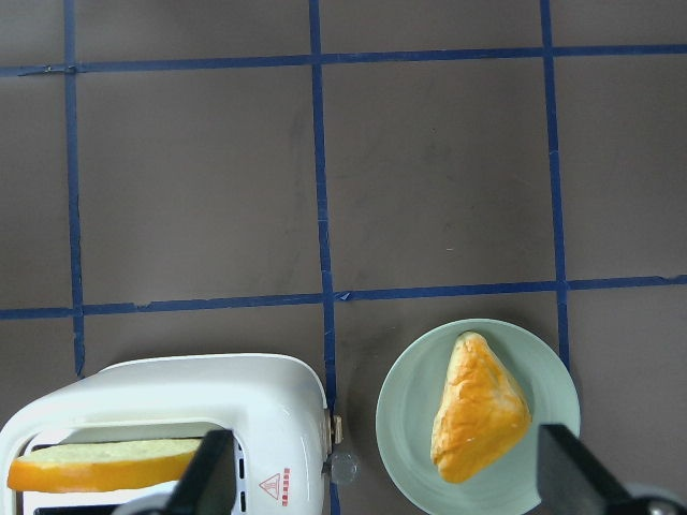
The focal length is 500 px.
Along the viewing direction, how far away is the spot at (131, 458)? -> 26.9 cm.
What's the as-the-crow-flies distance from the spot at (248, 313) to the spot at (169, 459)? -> 22.5 cm.
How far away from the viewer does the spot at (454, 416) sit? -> 45.9 cm.
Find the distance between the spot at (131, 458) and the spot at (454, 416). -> 29.0 cm.
